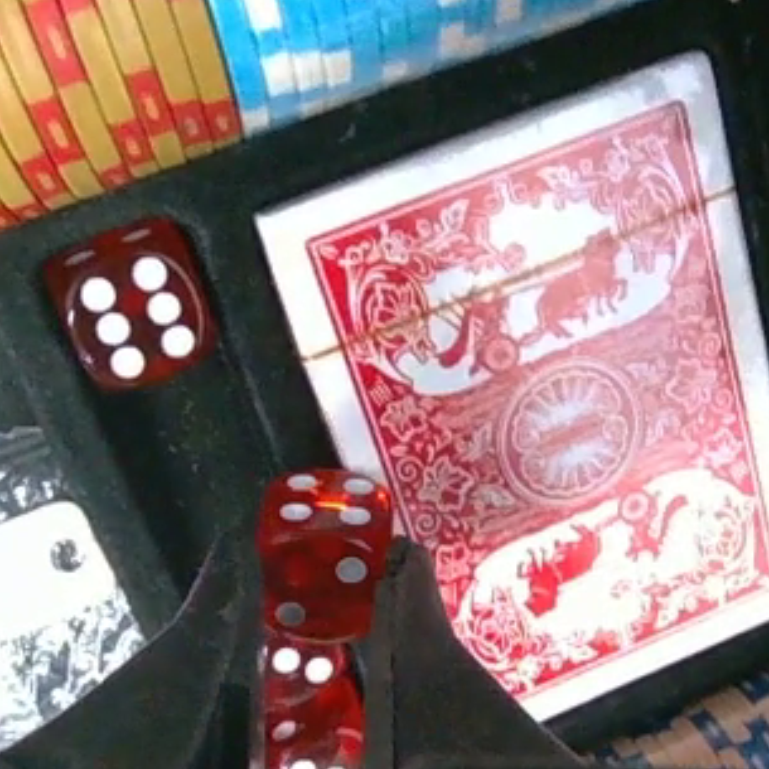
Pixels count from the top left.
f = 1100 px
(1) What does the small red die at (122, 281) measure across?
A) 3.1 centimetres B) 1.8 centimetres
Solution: B)
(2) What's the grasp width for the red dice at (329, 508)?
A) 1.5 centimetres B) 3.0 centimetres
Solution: A)
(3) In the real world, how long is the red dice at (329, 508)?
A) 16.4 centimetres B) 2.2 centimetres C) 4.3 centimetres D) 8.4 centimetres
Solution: B)
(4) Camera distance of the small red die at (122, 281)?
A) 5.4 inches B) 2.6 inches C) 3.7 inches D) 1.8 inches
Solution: A)
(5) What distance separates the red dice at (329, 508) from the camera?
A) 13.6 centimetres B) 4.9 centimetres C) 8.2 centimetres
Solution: A)
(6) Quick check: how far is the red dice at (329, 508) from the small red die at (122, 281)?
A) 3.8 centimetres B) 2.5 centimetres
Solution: A)
